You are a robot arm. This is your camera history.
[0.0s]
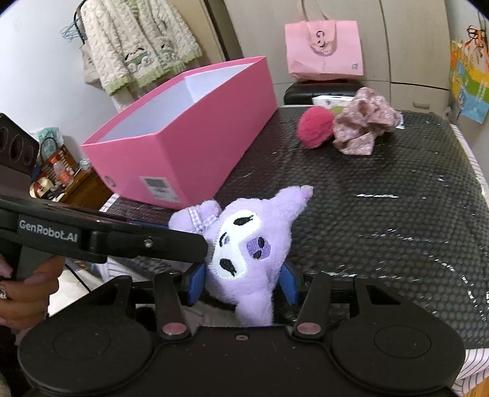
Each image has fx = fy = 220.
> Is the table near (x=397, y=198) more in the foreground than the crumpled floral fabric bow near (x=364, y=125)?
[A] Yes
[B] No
A
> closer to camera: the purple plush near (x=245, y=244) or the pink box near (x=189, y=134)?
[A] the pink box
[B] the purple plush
B
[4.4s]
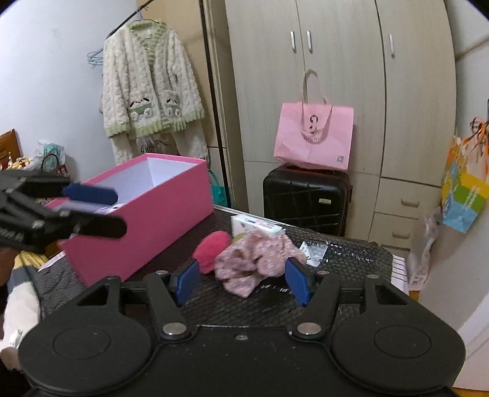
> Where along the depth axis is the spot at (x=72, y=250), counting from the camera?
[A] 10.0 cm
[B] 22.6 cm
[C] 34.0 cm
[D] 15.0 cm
B
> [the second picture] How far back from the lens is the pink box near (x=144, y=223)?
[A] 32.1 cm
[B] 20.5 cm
A
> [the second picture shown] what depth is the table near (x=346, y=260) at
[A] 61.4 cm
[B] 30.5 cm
B
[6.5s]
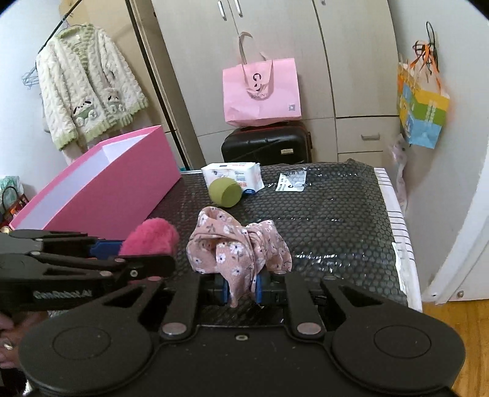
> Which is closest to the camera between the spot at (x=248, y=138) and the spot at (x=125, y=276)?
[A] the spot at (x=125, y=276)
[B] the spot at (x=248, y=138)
A
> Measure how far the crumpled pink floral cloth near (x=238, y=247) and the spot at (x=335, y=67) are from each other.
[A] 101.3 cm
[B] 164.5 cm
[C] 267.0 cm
A
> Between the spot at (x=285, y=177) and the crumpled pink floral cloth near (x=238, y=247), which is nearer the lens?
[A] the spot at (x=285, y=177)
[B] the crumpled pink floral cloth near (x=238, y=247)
B
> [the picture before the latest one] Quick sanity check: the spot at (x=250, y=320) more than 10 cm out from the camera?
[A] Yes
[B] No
A
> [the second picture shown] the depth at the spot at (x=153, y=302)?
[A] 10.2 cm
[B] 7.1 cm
B
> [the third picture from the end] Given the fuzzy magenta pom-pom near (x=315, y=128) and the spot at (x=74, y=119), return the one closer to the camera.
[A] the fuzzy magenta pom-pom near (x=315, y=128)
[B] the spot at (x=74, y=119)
A
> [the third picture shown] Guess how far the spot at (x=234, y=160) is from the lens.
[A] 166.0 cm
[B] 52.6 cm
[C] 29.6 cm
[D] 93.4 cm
D
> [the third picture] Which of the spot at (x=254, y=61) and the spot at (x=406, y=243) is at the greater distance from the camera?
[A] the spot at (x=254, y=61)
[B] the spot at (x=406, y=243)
A
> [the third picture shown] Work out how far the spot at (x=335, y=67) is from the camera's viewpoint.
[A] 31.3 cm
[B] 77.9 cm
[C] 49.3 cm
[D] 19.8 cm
B
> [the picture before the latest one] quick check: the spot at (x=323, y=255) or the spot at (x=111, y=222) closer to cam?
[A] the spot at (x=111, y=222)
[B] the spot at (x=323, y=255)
A
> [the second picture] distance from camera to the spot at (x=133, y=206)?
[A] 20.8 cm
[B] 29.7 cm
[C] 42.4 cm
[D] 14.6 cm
B
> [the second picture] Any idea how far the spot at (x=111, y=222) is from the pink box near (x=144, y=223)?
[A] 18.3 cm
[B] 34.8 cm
A
